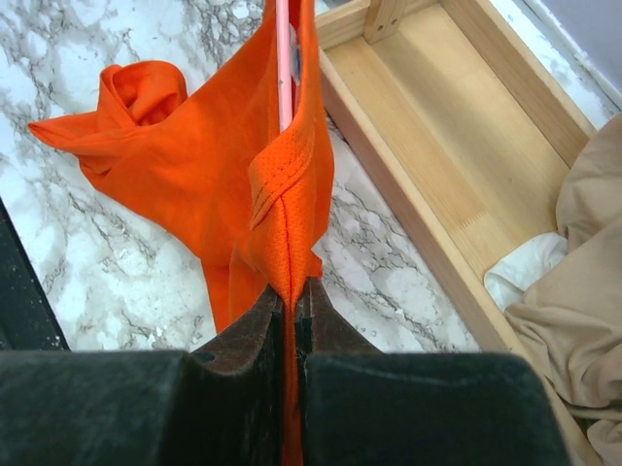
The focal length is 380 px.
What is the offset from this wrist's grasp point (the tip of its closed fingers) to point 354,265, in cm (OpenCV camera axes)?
(5.2, 1.6, 27.3)

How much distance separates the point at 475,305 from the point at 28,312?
45.5 centimetres

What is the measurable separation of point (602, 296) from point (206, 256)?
37.7cm

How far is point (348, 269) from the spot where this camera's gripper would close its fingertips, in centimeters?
27.7

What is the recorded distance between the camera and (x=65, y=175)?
43.3 cm

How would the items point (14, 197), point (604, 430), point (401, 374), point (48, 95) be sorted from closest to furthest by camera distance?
point (401, 374)
point (604, 430)
point (14, 197)
point (48, 95)

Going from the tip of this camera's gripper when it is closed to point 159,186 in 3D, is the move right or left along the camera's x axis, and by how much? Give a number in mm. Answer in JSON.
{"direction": "left", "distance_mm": 144}

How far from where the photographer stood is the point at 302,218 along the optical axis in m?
0.122

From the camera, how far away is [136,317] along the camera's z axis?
39.6 centimetres

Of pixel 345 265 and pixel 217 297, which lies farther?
pixel 345 265

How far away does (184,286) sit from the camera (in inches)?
16.02

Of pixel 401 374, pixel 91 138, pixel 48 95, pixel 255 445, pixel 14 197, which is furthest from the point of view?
pixel 48 95

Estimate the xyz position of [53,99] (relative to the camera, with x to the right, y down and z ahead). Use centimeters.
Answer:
(-31.3, -16.4, 45.7)

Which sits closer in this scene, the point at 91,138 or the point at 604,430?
the point at 604,430

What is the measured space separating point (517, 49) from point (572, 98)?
0.393ft

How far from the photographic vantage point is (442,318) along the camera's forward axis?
1.353 ft

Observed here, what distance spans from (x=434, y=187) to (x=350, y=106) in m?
0.136

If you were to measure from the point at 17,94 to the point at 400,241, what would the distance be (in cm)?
48.9

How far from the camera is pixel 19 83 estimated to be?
18.13 inches

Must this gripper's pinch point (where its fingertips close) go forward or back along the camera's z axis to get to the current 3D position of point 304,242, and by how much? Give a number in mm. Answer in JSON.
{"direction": "back", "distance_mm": 27}

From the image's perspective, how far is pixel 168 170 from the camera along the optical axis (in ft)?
1.189

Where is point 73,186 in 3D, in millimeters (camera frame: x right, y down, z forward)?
(-271, -54, 429)

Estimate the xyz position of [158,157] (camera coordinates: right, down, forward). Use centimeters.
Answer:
(-14.5, -7.3, 36.0)

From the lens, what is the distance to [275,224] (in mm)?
117

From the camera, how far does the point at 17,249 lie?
1.339ft

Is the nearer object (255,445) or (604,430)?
(255,445)

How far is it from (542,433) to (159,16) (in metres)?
0.597
